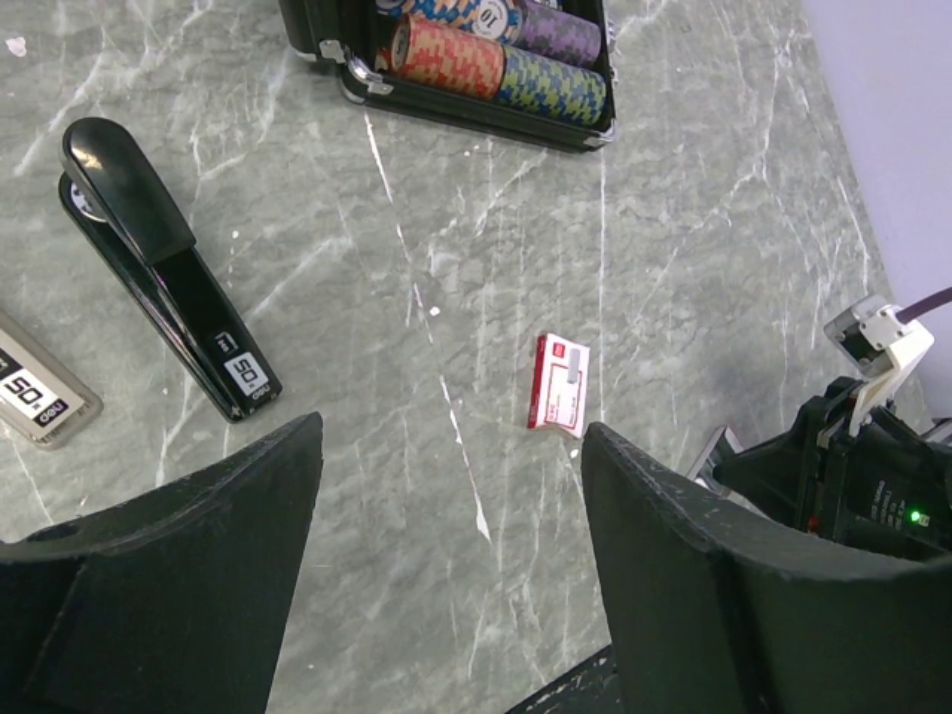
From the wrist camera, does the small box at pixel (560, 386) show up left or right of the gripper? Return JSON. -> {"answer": "right"}
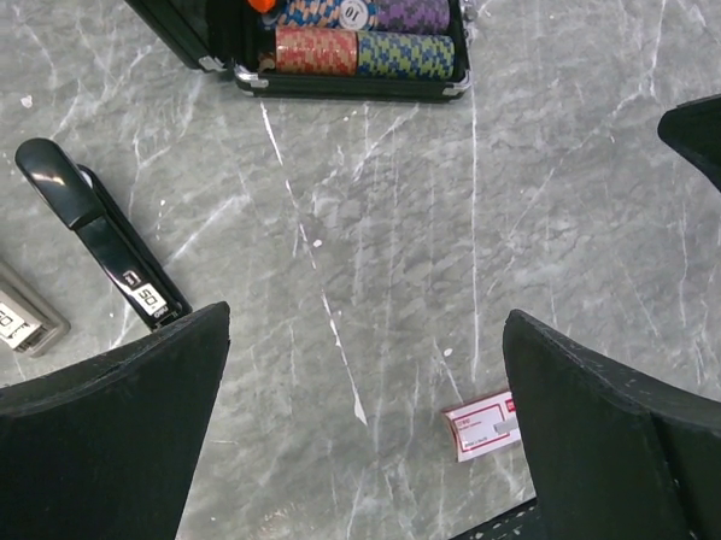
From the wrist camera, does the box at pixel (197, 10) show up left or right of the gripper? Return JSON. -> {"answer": "left"}
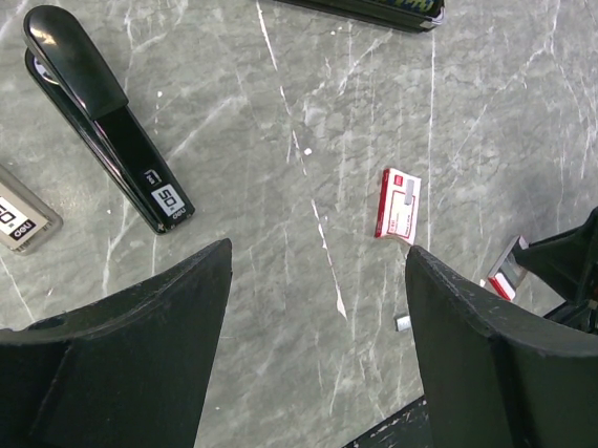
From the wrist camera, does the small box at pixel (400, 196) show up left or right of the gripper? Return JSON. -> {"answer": "right"}
